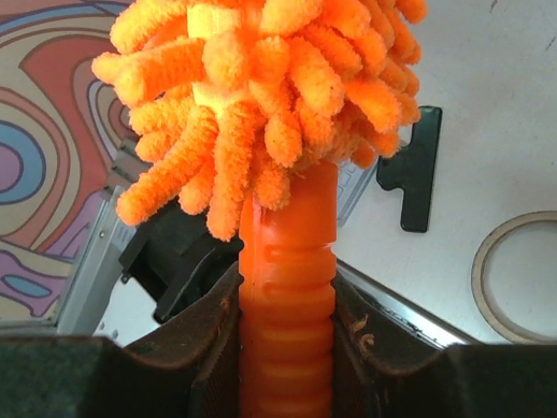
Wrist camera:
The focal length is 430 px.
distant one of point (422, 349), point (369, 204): point (369, 204)
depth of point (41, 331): 23.4 in
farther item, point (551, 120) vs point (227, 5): point (551, 120)
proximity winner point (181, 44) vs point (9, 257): point (181, 44)
